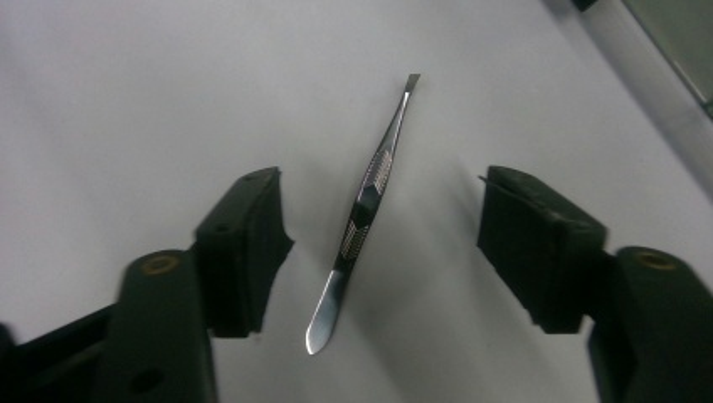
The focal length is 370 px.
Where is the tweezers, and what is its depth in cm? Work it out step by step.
Location: (372, 188)
Edges: (311, 353), (414, 75)
Size in pixels = √((414 − 311)² + (353 − 75)²) = 296 px
Physical size ≈ 9.1 cm
Depth = focal length × physical size / size in pixels = 370 × 9.1 / 296 = 11.4 cm
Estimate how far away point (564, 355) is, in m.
0.11
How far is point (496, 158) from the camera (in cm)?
11.1
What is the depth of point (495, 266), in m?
0.09
